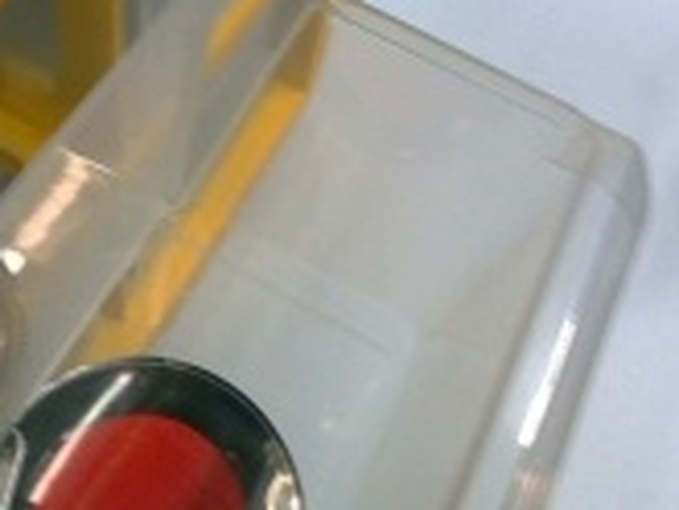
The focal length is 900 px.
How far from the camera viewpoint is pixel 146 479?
0.553 ft

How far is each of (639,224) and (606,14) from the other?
0.334m

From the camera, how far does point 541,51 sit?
0.425 metres

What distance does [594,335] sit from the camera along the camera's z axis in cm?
12.7

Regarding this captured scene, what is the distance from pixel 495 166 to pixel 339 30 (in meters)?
0.035

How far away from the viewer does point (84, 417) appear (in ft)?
0.557

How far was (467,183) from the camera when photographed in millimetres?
164

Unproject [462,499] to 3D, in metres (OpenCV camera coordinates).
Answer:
(0.014, 0.029, 0.110)

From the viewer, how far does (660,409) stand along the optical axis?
34.8cm

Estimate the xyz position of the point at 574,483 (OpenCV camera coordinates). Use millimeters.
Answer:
(79, 78, 327)

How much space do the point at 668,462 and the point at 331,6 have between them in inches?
9.97

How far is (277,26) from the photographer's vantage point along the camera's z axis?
0.151 meters

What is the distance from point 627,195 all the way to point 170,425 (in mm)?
93

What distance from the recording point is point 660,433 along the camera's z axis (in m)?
0.343

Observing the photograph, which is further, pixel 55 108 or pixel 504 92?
pixel 55 108

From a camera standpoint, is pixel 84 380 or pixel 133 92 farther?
pixel 84 380

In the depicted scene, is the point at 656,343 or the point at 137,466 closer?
the point at 137,466

